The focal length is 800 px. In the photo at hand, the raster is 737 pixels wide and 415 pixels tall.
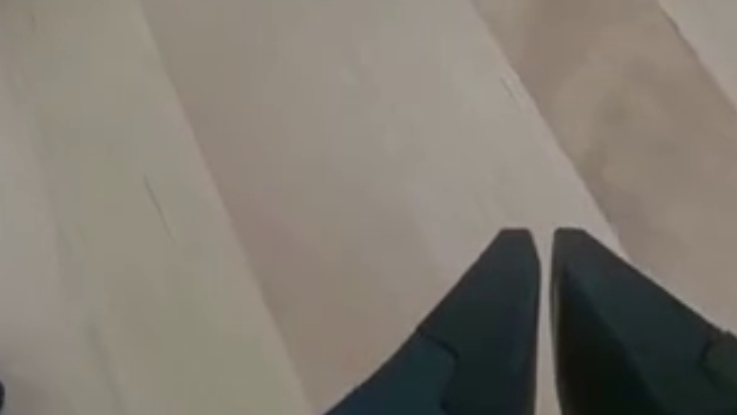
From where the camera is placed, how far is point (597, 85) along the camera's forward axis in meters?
0.224

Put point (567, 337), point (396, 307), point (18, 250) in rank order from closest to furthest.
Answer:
1. point (567, 337)
2. point (396, 307)
3. point (18, 250)

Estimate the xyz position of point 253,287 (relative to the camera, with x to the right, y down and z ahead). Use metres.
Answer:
(-0.031, 0.022, 0.230)

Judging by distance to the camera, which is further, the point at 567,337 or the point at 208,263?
the point at 208,263

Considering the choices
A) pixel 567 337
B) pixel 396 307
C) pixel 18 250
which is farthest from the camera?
pixel 18 250

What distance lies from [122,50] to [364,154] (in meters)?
0.089

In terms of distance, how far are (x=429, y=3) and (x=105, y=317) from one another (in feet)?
0.429

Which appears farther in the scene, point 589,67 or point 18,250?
point 18,250

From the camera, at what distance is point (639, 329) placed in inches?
2.98

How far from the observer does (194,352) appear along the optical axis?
229 mm

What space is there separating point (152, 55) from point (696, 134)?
16.7 cm

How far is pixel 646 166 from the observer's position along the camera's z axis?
0.703 ft

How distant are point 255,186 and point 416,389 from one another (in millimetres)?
177

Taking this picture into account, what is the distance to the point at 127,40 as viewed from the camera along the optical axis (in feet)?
0.859

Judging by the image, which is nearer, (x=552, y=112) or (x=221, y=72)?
(x=552, y=112)

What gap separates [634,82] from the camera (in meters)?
0.221

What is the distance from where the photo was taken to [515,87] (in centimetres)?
22.9

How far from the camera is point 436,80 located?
0.235 metres

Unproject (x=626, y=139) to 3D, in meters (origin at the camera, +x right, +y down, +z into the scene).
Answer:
(0.072, -0.019, 0.217)

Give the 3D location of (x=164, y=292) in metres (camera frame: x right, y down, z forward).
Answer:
(-0.056, 0.023, 0.235)

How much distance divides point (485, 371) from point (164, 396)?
0.174m

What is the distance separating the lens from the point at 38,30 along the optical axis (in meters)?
0.270

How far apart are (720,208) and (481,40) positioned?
0.275 feet
